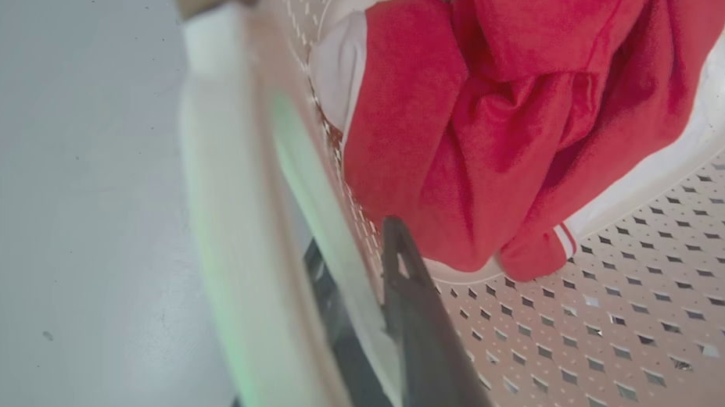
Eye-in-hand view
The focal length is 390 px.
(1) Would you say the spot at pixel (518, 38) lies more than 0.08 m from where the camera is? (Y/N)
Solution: Y
